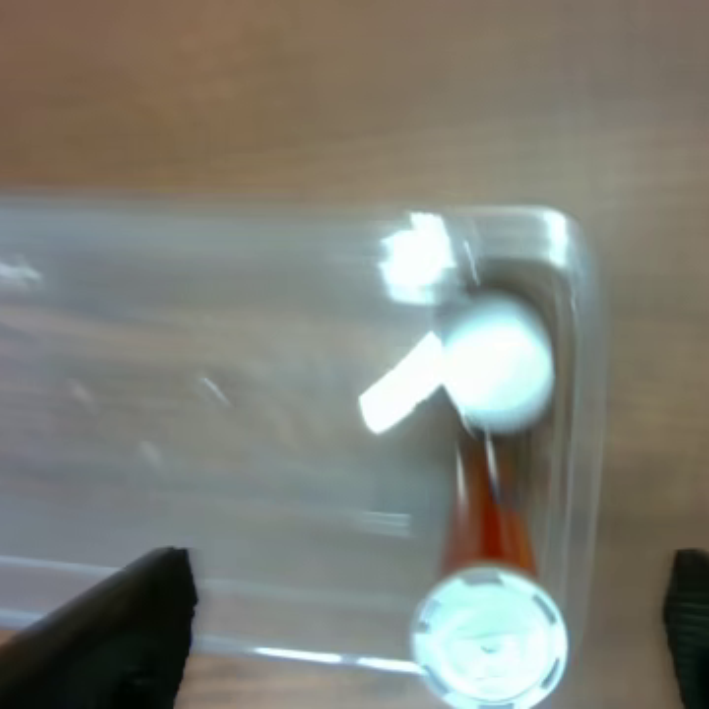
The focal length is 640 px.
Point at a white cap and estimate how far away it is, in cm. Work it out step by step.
Location: (489, 623)
Endpoints: (412, 637), (566, 637)
Size in the image = 566 - 412 = 154 px
Physical size ≈ 3.6 cm
Depth = focal length · physical size / size in the image = 640 · 3.6 / 154 = 15.0 cm
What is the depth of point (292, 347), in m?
0.30
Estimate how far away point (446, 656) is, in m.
0.15
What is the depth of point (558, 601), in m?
0.28
